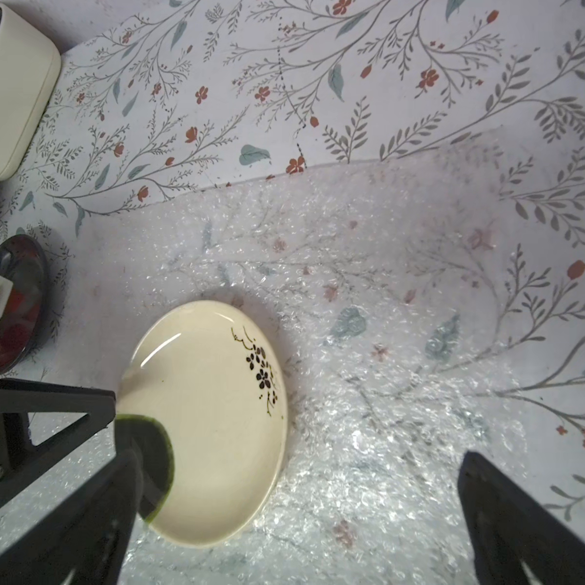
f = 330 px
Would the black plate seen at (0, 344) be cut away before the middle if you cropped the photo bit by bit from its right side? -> No.
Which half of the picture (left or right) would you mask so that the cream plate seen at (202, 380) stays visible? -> Right.
